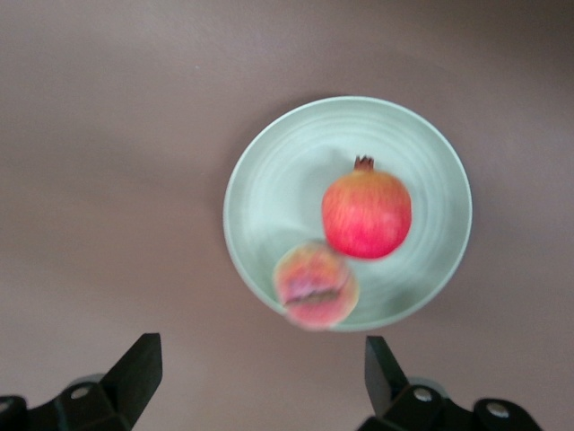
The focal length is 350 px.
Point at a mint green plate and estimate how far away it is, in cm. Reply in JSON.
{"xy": [280, 180], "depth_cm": 33.0}
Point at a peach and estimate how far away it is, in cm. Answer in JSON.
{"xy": [316, 283], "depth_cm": 30.4}
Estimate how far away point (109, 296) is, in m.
0.40
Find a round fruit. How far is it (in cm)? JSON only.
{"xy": [365, 206], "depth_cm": 27.1}
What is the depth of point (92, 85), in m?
0.32
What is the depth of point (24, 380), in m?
0.45
